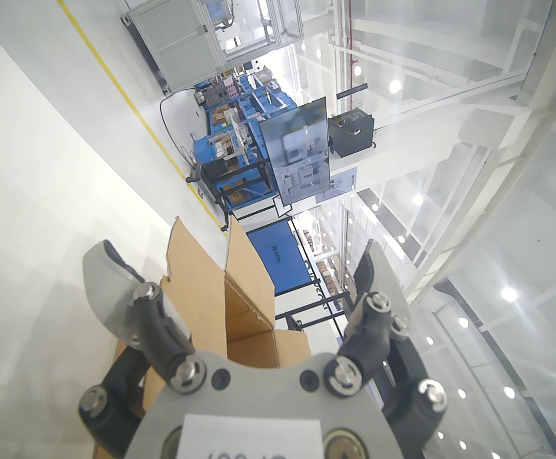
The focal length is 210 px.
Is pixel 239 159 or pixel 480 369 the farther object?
pixel 480 369

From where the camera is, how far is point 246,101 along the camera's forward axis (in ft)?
14.212

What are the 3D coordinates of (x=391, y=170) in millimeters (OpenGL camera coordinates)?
(2392, 1198, -3875)

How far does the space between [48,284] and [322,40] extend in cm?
657.2

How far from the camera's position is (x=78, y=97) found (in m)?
1.200

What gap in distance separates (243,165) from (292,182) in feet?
2.658

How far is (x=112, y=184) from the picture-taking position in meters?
0.357

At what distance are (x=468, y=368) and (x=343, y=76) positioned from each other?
748.5 centimetres

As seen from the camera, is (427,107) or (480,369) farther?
(480,369)

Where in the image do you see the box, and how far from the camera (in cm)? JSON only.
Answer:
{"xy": [246, 283], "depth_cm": 37.1}

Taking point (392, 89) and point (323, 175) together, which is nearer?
point (323, 175)

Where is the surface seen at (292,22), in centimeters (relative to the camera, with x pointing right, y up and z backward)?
(37.3, 296.6, -275.8)

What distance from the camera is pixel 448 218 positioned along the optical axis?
4230 mm

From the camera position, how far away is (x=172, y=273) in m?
0.168

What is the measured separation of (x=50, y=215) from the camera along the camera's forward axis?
0.752ft

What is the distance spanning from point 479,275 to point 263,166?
507.7cm

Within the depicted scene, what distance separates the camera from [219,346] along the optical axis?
0.682ft

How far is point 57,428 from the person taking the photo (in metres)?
0.151
